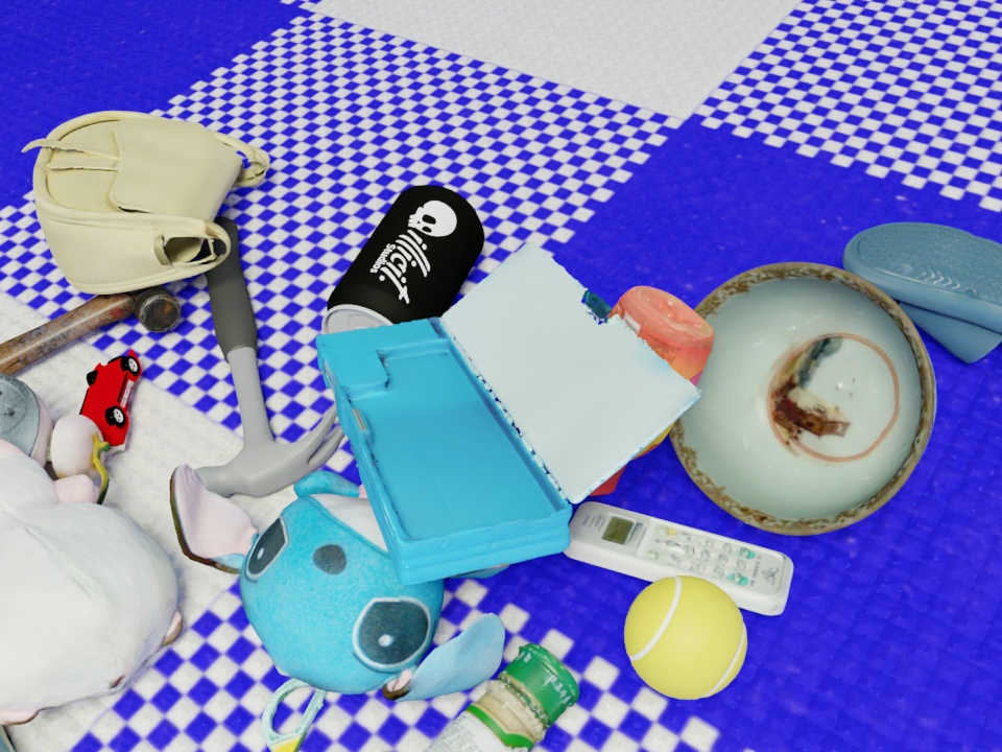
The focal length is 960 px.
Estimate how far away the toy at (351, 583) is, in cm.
57.3
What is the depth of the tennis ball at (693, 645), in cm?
52.1
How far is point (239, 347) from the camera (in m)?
0.73
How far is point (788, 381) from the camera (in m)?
0.54
